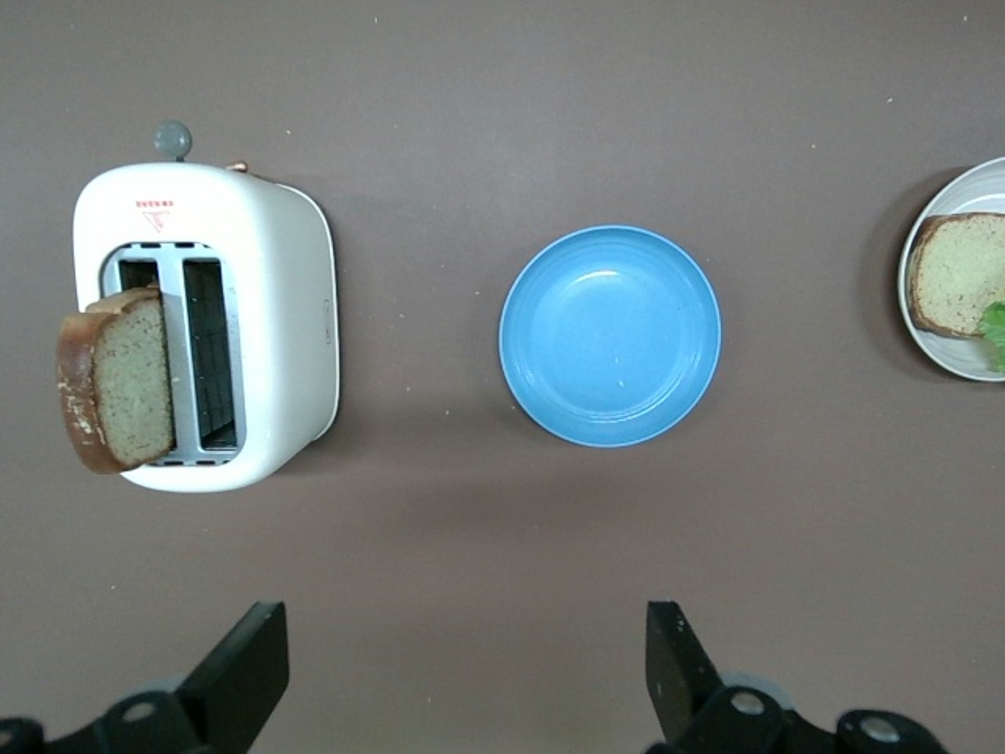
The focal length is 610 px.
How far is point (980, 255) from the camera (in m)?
0.53
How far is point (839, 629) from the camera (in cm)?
61.9
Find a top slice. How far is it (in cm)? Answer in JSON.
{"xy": [958, 259], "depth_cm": 53.4}
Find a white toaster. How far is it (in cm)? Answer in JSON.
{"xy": [236, 250], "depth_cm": 39.0}
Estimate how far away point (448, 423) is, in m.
0.57
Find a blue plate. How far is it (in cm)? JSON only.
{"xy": [608, 329], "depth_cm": 55.5}
